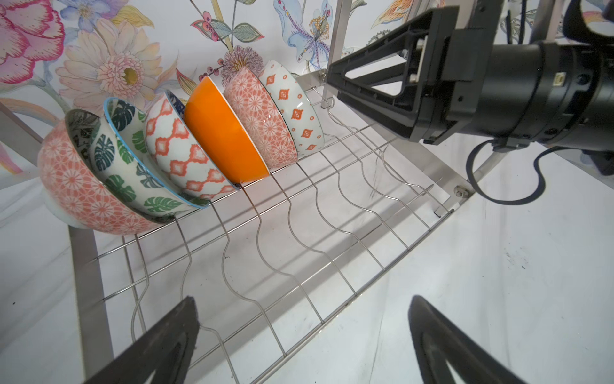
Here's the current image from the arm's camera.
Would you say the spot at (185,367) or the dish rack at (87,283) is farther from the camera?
The dish rack at (87,283)

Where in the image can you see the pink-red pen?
Pink-red pen not visible

